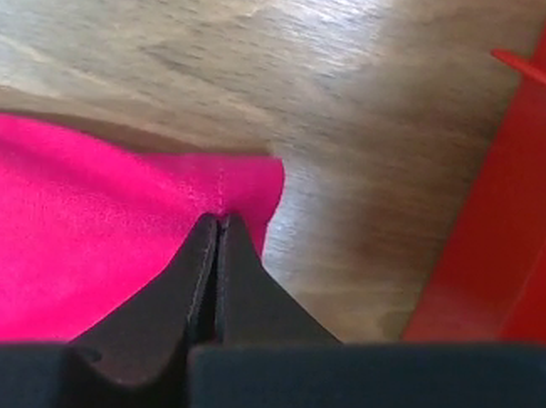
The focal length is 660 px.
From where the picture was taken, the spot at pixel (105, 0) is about 14.8 centimeters away.
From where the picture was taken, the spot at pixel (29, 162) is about 15.8 centimeters away.
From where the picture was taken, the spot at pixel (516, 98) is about 16.1 centimeters away.
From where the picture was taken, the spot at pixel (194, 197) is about 16.2 centimeters away.
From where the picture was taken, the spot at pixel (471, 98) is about 16.6 centimeters away.
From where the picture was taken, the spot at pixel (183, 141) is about 16.5 centimeters away.
